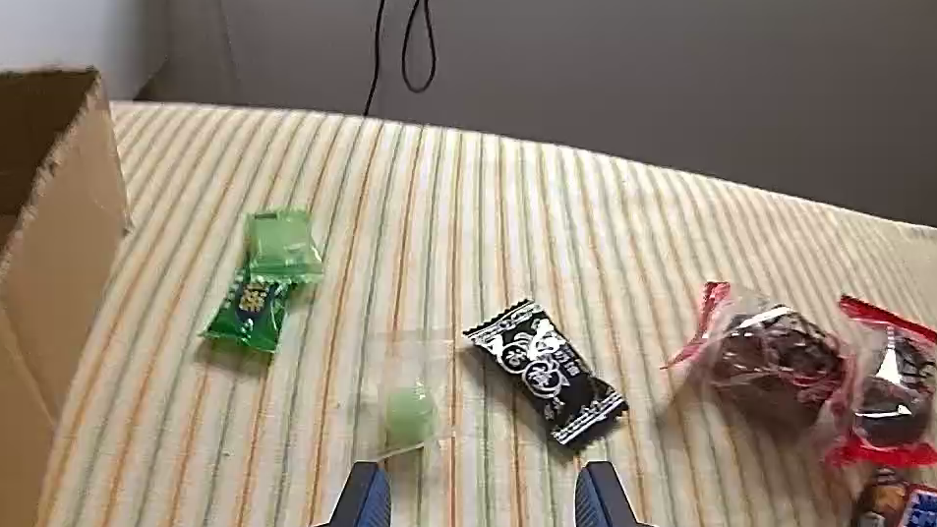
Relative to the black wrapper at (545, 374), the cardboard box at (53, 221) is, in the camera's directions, 0.130 meters to the left, 0.041 meters up and 0.052 meters back.
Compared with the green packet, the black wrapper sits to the right in the photo.
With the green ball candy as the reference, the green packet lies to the left in the picture.
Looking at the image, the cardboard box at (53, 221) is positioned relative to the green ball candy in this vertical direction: up.
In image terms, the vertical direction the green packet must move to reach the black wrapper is down.
